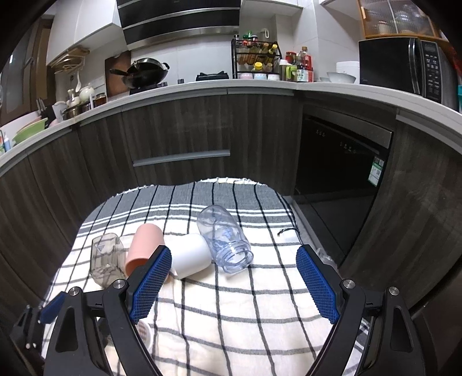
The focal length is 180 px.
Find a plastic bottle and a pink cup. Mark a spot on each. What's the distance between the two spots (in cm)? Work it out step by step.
Plastic bottle: at (227, 240), depth ~ 27.3 cm
Pink cup: at (148, 238), depth ~ 27.4 cm
Offset in the image plane ~ 13.6 cm
Depth offset = 27.4 - 27.3 = 0.1 cm
Total distance = sqrt(offset in the image plane**2 + depth offset**2) = sqrt(13.6**2 + 0.1**2) = 13.6 cm
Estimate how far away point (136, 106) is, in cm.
75.2
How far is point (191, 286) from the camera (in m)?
0.264
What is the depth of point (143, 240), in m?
0.266
